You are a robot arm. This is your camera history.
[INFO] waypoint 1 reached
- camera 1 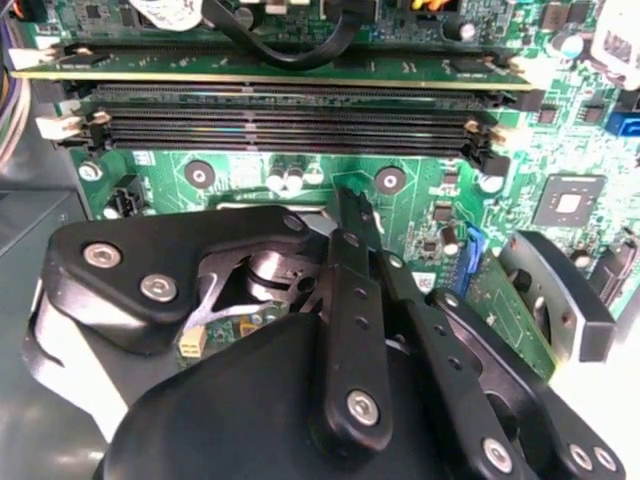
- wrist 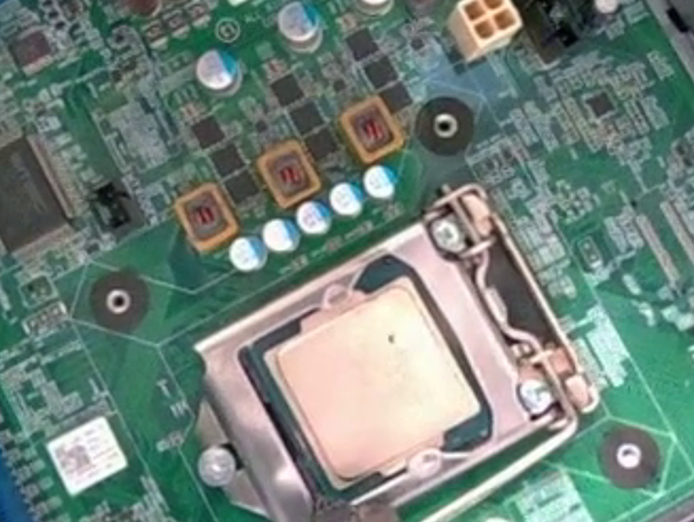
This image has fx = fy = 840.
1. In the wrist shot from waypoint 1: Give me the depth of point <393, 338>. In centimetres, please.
Approximately 16.5 cm.
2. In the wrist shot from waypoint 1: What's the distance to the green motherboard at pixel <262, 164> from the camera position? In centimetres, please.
Approximately 16.3 cm.
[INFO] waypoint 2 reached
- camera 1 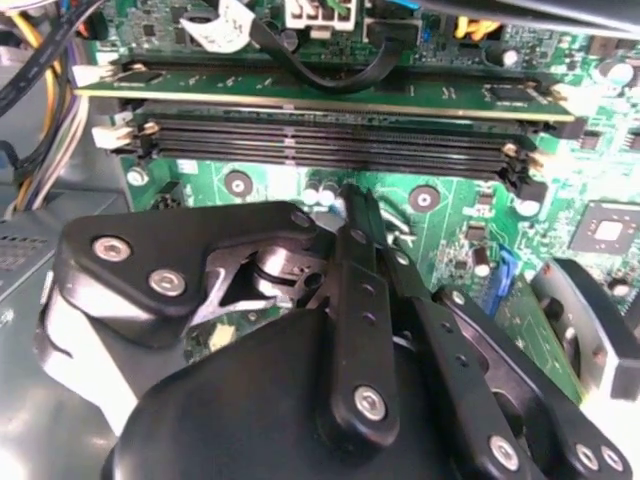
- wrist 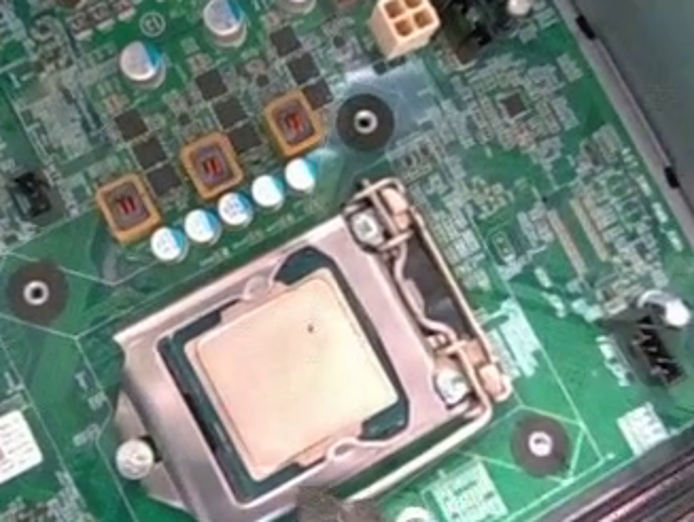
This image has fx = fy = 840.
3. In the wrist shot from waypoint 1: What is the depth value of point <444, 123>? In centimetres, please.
Approximately 17.3 cm.
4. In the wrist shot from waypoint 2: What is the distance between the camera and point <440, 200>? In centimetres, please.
Approximately 17.8 cm.
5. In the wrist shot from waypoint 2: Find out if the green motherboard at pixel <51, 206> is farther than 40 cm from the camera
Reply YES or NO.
NO.
